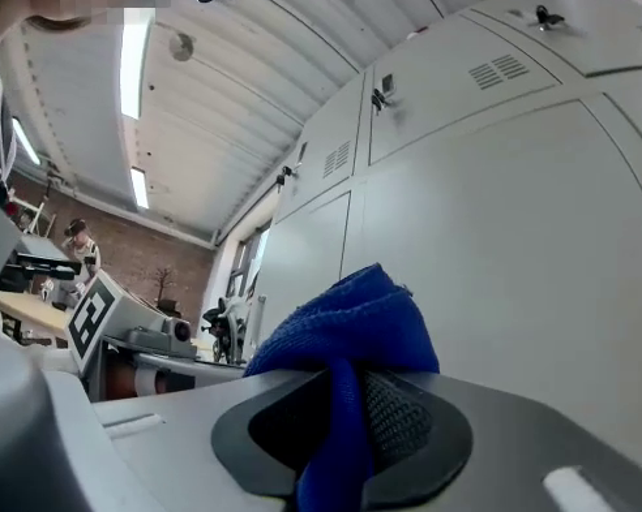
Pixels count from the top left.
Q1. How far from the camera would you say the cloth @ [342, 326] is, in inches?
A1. 3.7

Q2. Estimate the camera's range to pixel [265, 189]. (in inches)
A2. 96.8

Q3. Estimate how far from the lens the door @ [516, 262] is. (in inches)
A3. 3.8

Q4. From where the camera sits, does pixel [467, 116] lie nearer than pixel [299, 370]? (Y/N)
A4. N.

